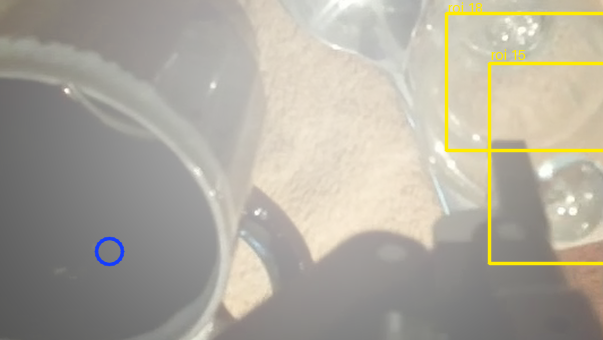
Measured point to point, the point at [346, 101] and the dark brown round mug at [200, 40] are 6 centimeters apart.
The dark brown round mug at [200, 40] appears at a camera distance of 19 centimeters.
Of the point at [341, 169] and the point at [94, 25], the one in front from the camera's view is the point at [94, 25].
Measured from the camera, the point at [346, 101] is 24 centimeters away.
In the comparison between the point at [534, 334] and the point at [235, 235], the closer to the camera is the point at [534, 334].
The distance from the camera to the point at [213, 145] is 16 centimeters.
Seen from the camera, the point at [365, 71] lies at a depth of 23 centimeters.
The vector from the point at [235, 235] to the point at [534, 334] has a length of 9 centimeters.
